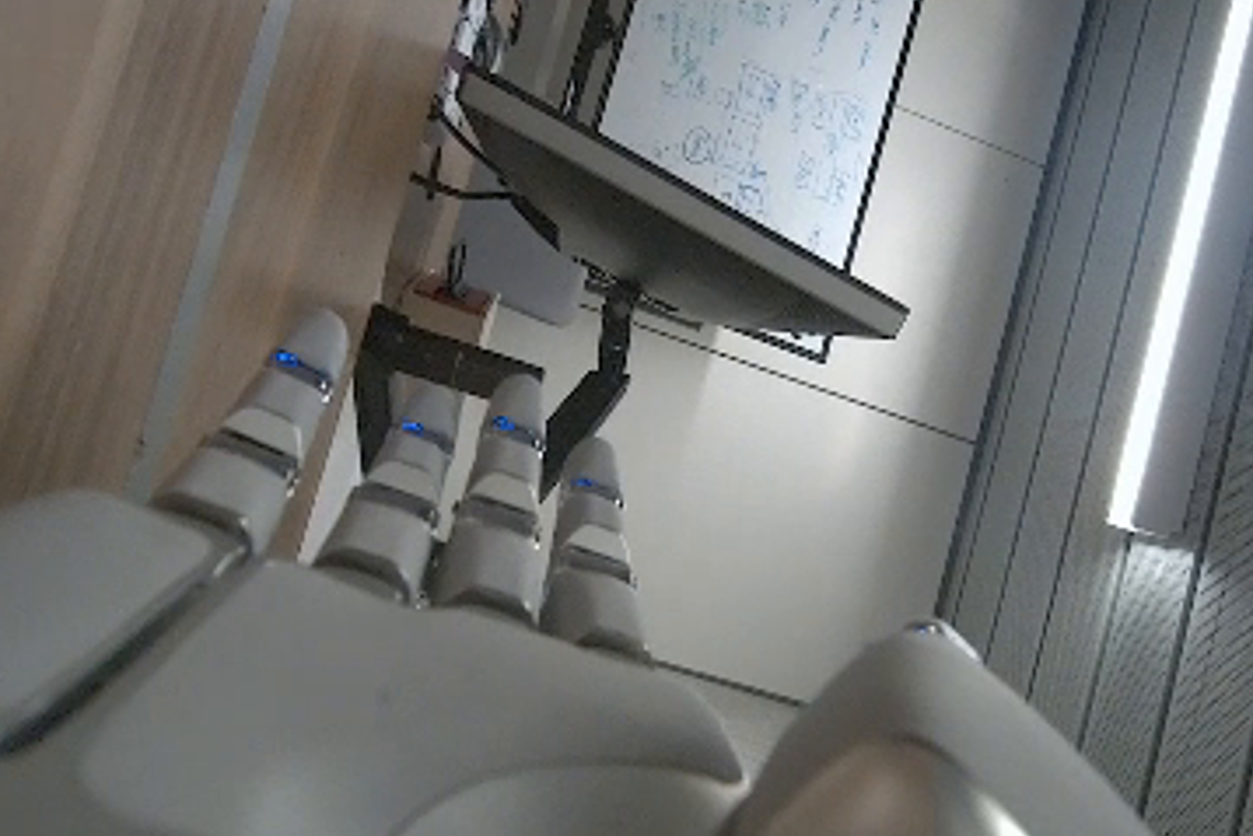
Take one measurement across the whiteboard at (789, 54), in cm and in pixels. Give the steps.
Real span ≈ 75.9 cm
Opposite edges: (630, 10), (893, 84)
Apparent span = √((893 − 630)² + (84 − 10)²) = 273 px
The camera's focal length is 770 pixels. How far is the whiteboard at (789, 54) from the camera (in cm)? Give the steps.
Distance from the camera = focal length × real span / apparent span = 770 × 75.9 / 273 = 214.1 cm
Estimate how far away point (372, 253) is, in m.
0.474
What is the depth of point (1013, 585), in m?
2.157
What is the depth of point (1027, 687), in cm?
201.1
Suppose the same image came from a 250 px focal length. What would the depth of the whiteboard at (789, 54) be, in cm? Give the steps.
Distance from the camera = focal length × real span / apparent span = 250 × 75.9 / 273 = 69.5 cm
